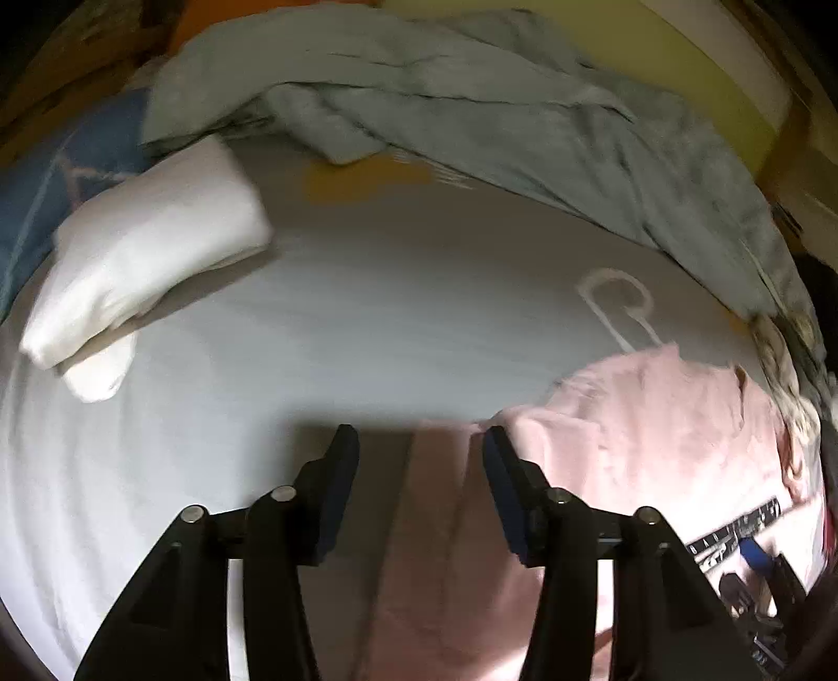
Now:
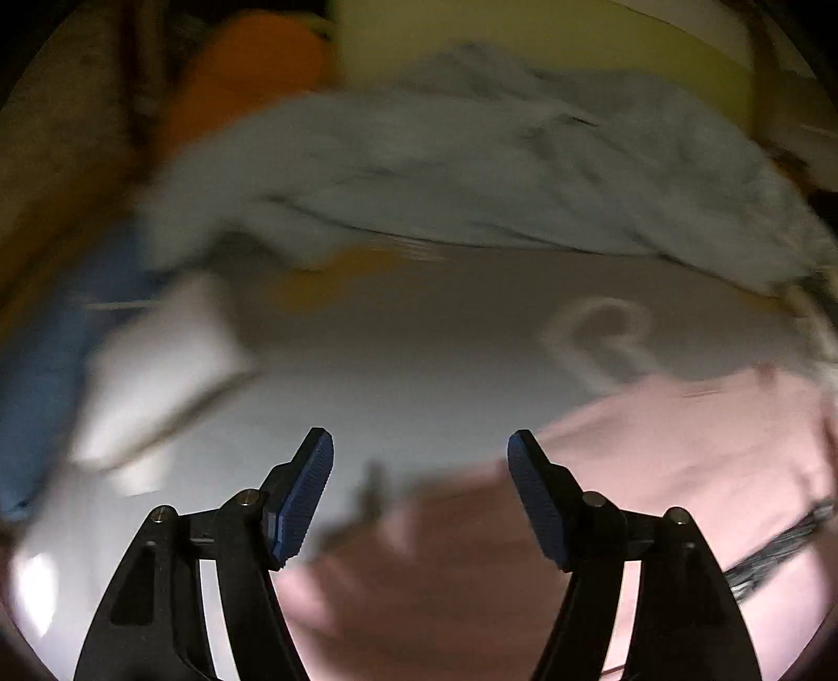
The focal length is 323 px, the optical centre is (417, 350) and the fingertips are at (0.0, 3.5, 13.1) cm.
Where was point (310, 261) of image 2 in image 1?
[337, 156]
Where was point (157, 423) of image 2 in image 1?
[135, 301]
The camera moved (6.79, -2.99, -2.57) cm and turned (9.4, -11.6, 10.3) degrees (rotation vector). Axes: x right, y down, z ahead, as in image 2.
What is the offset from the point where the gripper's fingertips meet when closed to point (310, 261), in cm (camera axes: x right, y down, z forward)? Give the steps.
Same point in image 1: (337, 156)
Lens distortion: too large to triangulate
Depth ≈ 32.5 cm
Right of the camera ≈ -11.5 cm
Down from the camera ≈ -9.6 cm
Offset = (right, down, depth) - fingertips = (-11.5, -9.6, 32.5) - (0.0, 3.5, 13.1) = (-11.5, -13.1, 19.4) cm
Between the fingers? no
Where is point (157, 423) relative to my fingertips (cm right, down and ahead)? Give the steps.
Same point in image 1: (135, 301)
Lens distortion: too large to triangulate
Depth ≈ 16.3 cm
Right of the camera ≈ -17.6 cm
Down from the camera ≈ 4.9 cm
Offset = (right, down, depth) - fingertips = (-17.6, 4.9, 16.3) - (0.0, 3.5, 13.1) = (-17.6, 1.4, 3.2) cm
Between the fingers? no
